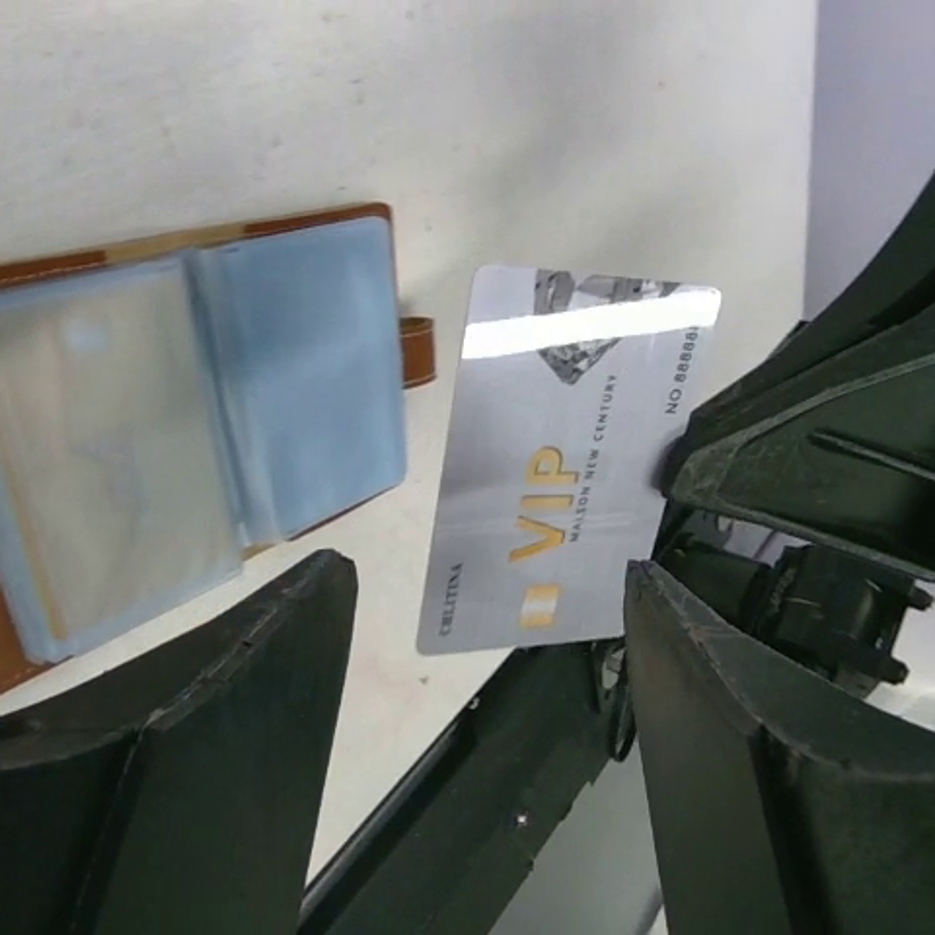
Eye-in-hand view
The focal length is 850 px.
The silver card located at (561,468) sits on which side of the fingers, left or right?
right
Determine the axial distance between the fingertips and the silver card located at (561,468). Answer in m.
0.028
